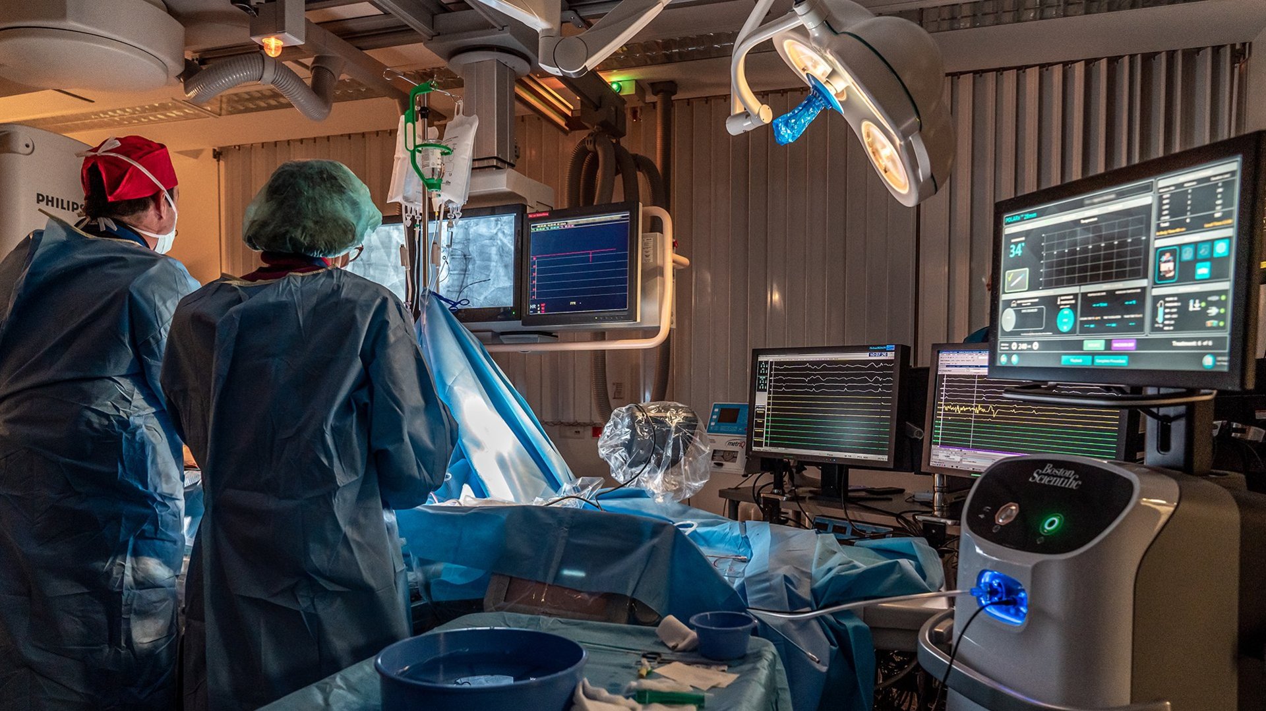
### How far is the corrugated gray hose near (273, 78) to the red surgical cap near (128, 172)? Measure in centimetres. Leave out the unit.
128.0

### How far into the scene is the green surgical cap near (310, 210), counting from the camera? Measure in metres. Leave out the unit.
1.912

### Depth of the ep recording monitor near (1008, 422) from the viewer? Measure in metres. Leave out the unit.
2.273

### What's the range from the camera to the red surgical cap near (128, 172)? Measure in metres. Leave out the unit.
2.185

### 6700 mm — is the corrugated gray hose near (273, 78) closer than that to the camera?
Yep.

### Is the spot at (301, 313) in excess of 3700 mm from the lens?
Nope.

